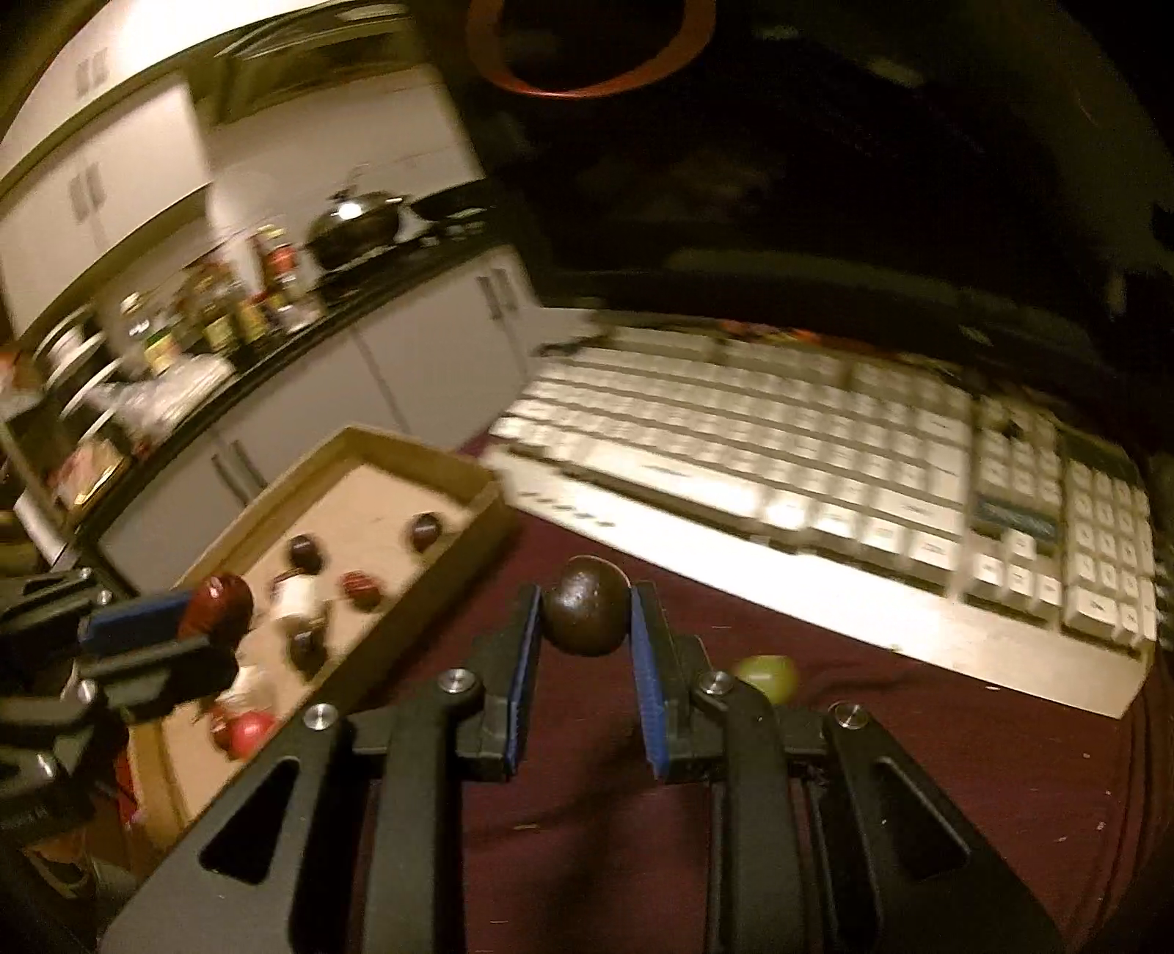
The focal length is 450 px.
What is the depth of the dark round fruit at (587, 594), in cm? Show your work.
True size ≈ 2.7 cm
Opposite edges: (584, 656), (589, 555)
Apparent size = √((589 - 584)² + (656 - 555)²) = 101 px
Distance = focal length × true size / apparent size = 450 × 2.7 / 101 = 12.0 cm
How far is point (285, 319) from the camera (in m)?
0.784
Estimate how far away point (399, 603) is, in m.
0.194
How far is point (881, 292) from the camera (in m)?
0.203
